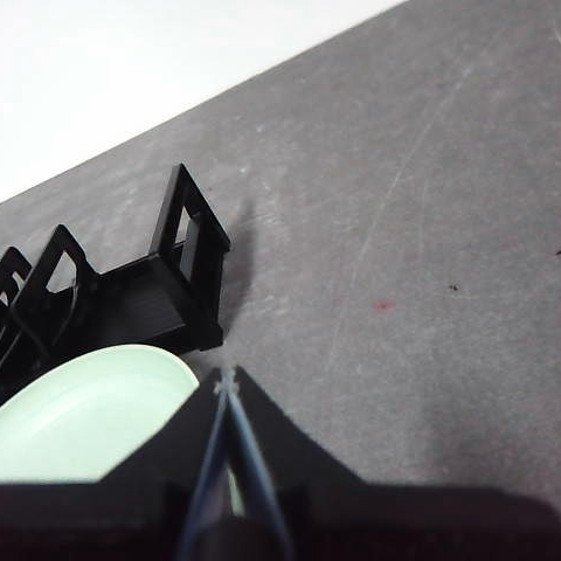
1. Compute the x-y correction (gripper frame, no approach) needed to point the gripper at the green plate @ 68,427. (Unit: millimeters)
102 mm left / 139 mm down.
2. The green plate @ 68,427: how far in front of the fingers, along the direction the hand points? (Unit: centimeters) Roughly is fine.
Around 17 cm.
